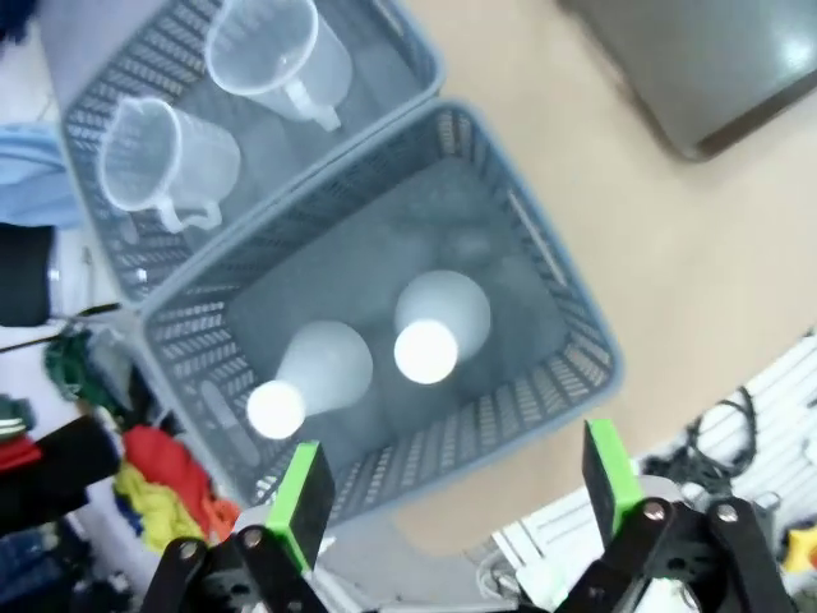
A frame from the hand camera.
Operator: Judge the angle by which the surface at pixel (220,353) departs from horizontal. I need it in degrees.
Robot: 86 deg
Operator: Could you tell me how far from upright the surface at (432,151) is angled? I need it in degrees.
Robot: 3 deg
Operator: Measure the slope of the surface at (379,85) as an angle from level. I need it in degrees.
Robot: 1 deg
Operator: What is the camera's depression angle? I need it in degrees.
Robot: 78 deg
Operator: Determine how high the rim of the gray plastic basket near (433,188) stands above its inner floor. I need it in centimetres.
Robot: 12.0 centimetres
